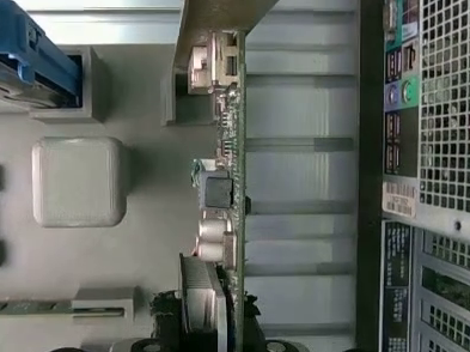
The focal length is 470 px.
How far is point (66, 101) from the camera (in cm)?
24.7
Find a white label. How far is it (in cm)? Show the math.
Position in the image: (398, 200)
Opposite edges: (399, 183), (399, 214)
Span in the image = 214 - 183 = 31 px
Real span: about 1.7 cm
Distance = focal length * real span / span in the image = 470 * 1.7 / 31 = 25.8 cm
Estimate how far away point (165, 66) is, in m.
0.287
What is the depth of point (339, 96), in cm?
29.2
